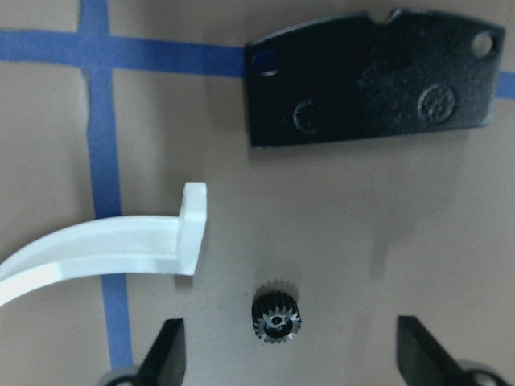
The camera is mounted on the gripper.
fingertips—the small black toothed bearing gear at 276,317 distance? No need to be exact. roughly 1 centimetre
